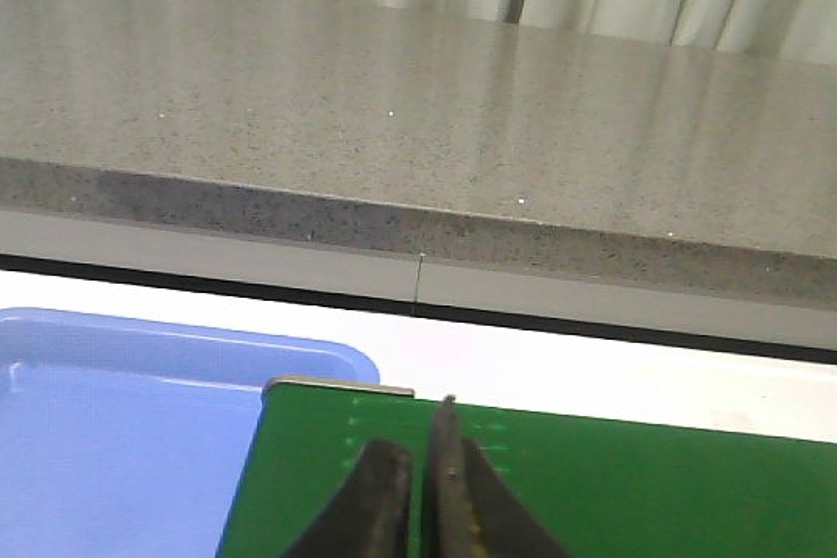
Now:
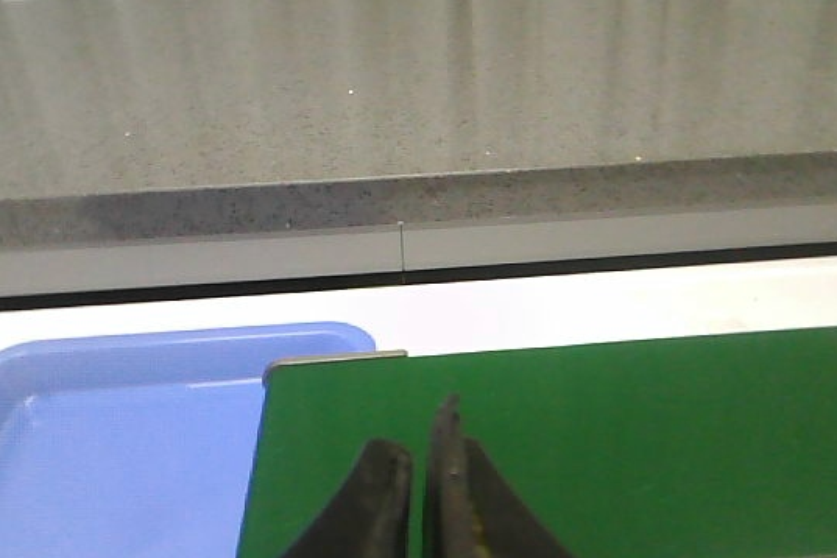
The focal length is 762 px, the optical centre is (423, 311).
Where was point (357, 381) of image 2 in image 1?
[361, 412]
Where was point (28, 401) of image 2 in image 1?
[13, 368]
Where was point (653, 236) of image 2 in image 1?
[671, 312]
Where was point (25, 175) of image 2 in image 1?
[52, 138]
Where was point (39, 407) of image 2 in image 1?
[23, 377]
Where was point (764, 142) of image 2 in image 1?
[796, 240]
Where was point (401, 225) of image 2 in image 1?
[422, 256]
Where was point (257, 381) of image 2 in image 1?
[256, 390]
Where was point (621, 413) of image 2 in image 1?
[627, 494]
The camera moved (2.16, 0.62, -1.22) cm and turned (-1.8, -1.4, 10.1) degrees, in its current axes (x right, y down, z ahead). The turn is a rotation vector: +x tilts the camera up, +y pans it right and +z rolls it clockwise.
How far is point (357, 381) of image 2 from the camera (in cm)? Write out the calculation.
In image 1: (361, 412)
Lens distortion: small
With the camera's turn undone = (361, 412) rotated by (1.8, 1.4, -10.1) degrees = (396, 395)
Parallax in x = 396 - 357 = 39 px
Pixels from centre = 396 - 423 = -27 px
Depth = (focal length · move right - pixels from centre · move ahead) / parallax = (762 · 2.16 - (-27) · (-1.22)) / 39 = (1645.92 - 32.94) / 39 = 1612.98 / 39 = 41.4 cm
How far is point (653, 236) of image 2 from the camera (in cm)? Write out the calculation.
In image 1: (671, 312)
Lens distortion: small
With the camera's turn undone = (671, 312) rotated by (1.8, 1.4, -10.1) degrees = (686, 242)
Parallax in x = 686 - 653 = 33 px
Pixels from centre = 686 - 423 = 263 px
Depth = (focal length · move right - pixels from centre · move ahead) / parallax = (762 · 2.16 - 263 · (-1.22)) / 33 = (1645.92 - (-320.86)) / 33 = 1966.78 / 33 = 59.6 cm
